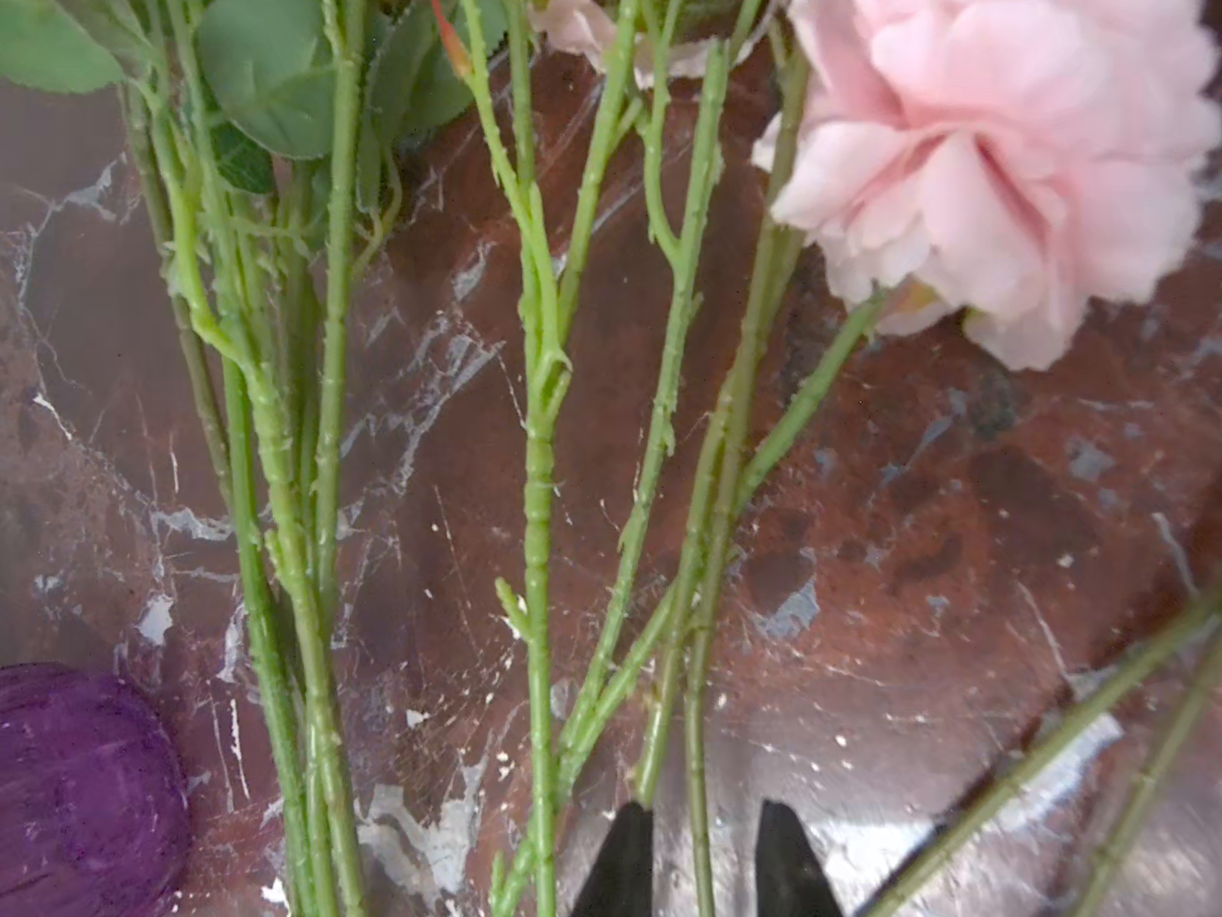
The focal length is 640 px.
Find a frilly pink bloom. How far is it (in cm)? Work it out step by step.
Pixel: (1013, 125)
Opposite edges: (806, 110), (1213, 146)
Apparent size = √((1213 - 806)² + (146 - 110)²) = 409 px
Real size ≈ 6.3 cm
Depth = focal length · real size / apparent size = 640 · 6.3 / 409 = 9.9 cm
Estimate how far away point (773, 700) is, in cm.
15.6
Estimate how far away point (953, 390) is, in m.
0.140
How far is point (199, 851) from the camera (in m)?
0.230
